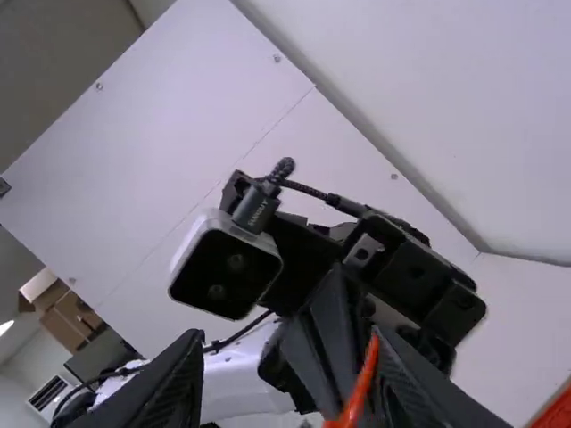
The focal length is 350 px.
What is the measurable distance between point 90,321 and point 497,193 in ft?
9.73

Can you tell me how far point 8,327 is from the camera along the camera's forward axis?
348.8 centimetres

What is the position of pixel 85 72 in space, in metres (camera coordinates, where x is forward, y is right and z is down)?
(1.176, -0.684, -0.494)

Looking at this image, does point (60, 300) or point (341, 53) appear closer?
point (341, 53)

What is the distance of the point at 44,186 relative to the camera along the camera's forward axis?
0.84m

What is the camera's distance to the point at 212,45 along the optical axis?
0.86 meters

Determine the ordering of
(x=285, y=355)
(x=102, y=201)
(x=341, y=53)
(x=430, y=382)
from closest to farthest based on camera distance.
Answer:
(x=430, y=382)
(x=285, y=355)
(x=341, y=53)
(x=102, y=201)

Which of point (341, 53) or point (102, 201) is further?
point (102, 201)

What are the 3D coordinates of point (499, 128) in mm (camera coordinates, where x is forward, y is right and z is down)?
(542, 332, -140)

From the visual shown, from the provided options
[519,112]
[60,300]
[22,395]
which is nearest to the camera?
[519,112]

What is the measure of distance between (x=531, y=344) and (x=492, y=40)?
0.48 meters

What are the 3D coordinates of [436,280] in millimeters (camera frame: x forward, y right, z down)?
(162, 70, 29)

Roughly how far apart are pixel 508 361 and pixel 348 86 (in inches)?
25.20

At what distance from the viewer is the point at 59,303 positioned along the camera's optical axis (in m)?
2.72

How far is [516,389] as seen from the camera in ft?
1.78

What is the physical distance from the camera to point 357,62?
0.71 meters

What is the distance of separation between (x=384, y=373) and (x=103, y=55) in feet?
4.67

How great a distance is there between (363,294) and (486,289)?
766 millimetres

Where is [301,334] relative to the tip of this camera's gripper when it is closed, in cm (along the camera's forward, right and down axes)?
(6.2, 0.6, 1.7)

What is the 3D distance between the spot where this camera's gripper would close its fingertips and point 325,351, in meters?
0.05

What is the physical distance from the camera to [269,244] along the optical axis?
0.16 meters

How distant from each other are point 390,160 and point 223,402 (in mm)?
760

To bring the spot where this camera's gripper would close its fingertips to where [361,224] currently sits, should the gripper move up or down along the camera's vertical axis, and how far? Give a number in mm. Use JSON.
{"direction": "up", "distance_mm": 32}

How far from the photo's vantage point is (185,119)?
0.86 meters

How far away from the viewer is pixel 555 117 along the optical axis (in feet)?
1.47

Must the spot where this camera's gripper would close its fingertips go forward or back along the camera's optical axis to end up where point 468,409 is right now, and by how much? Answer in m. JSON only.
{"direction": "back", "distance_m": 0.039}

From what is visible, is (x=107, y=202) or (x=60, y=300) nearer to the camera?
(x=107, y=202)
